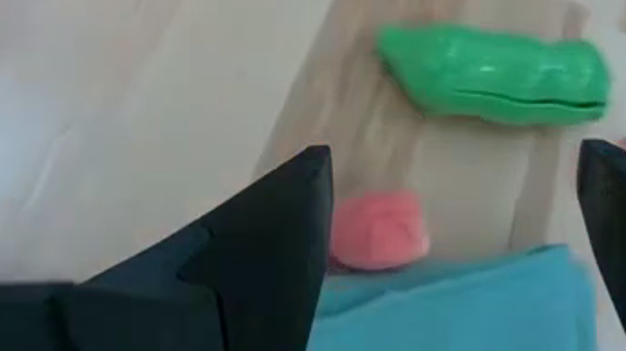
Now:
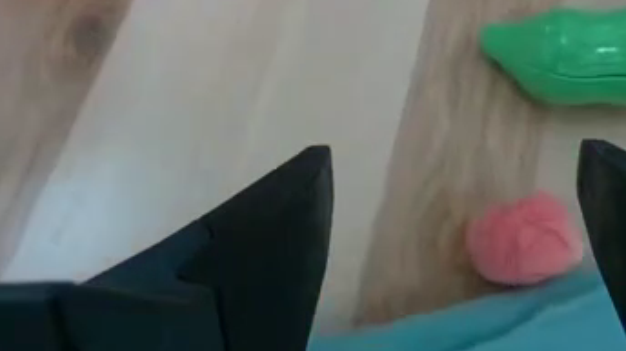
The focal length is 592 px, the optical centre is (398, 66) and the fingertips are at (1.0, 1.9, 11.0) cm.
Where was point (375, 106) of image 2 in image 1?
[265, 85]
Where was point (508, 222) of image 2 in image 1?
[366, 212]
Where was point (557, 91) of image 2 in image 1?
[438, 99]
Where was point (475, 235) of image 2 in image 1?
[336, 220]
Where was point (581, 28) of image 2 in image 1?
[470, 45]
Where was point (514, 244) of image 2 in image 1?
[368, 233]
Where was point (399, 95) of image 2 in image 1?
[288, 78]
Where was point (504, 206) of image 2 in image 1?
[366, 197]
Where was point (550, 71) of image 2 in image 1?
[435, 80]
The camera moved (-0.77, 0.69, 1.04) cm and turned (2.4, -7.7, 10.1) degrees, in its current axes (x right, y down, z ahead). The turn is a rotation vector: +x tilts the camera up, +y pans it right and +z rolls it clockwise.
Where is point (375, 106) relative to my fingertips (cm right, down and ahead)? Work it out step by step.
Same point in image 1: (265, 85)
Lens distortion: small
With the camera's turn undone = (265, 85) rotated by (-2.4, 7.7, -10.1) degrees = (353, 125)
Shift in x = 353 - 375 = -22 px
Pixels from centre = 353 - 398 = -45 px
Depth = (focal length * move right - pixels from centre * move ahead) / shift = (592 * (-0.77) - (-45) * 1.04) / (-22) = (-455.84 - (-46.8)) / (-22) = -409.04 / (-22) = 18.6 cm
Right of the camera = (x - centre x) * depth / focal length = (375 - 398) * 18.6 / 592 = -0.7 cm
Down from the camera = (y - centre y) * depth / focal length = (106 - 66) * 18.6 / 592 = 1.3 cm
Offset = (right, down, depth) - fingertips = (-0.7, 1.3, 18.6) - (1.0, 1.9, 11.0) = (-1.7, -0.6, 7.6) cm
If I closed now, would that point be between the fingertips? no
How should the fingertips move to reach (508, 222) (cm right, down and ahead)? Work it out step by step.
Same point in image 1: (366, 212)
Lens distortion: small
With the camera's turn undone = (366, 212) rotated by (-2.4, 7.7, -10.1) degrees = (474, 236)
Shift in x = 474 - 508 = -34 px
Pixels from centre = 474 - 398 = 76 px
Depth = (focal length * move right - pixels from centre * move ahead) / shift = (592 * (-0.77) - 76 * 1.04) / (-34) = (-455.84 - 79.04) / (-34) = -534.88 / (-34) = 15.7 cm
Right of the camera = (x - centre x) * depth / focal length = (508 - 398) * 15.7 / 592 = 2.9 cm
Down from the camera = (y - centre y) * depth / focal length = (222 - 66) * 15.7 / 592 = 4.1 cm
Offset = (right, down, depth) - fingertips = (2.9, 4.1, 15.7) - (1.0, 1.9, 11.0) = (1.9, 2.2, 4.7) cm
If I closed now, would that point be between the fingertips? no
